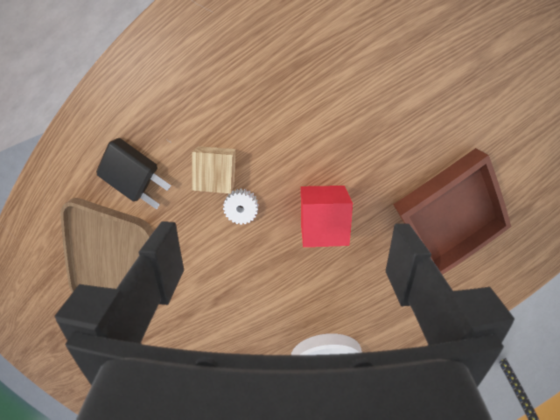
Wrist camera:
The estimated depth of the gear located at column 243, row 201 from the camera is 25.3 centimeters.
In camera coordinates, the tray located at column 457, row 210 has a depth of 26.0 centimeters.
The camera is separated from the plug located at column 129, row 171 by 23.4 centimeters.
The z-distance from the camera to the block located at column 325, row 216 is 22.7 centimeters.
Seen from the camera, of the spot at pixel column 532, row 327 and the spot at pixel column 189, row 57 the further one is the spot at pixel column 532, row 327.
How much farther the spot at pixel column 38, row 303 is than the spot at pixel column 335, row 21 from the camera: 14.3 centimeters.
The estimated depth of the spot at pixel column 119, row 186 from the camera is 24.0 centimeters.
